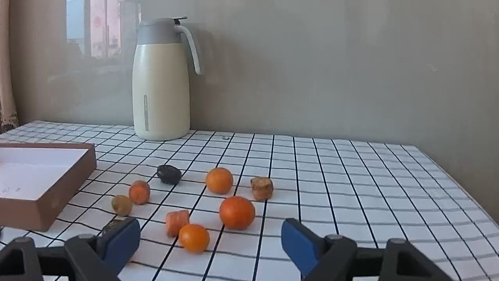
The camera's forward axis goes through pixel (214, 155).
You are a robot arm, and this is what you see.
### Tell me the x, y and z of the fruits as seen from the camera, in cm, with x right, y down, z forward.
(2.8, 6.7, 32.8)

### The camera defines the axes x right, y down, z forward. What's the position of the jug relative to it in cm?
(-10.9, -14.9, 60.1)

